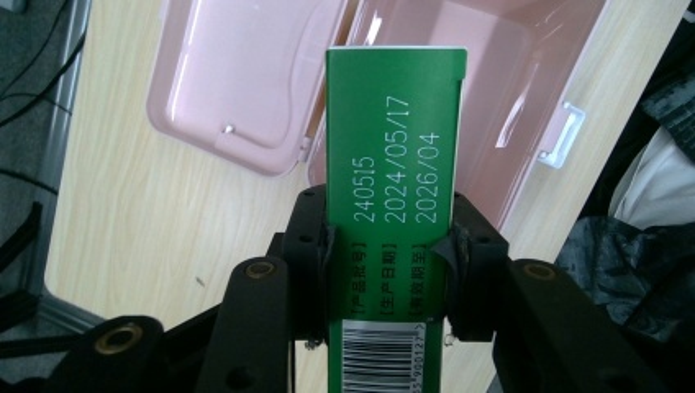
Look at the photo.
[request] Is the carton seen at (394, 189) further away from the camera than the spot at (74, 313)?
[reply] no
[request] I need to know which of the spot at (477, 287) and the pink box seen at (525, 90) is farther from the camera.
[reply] pink box seen at (525, 90)
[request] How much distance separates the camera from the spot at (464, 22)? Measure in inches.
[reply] 14.1
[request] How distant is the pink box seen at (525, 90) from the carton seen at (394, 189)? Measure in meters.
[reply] 0.344
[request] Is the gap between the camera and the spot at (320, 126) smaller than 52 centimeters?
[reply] yes
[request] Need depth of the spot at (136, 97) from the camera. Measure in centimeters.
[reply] 42.4
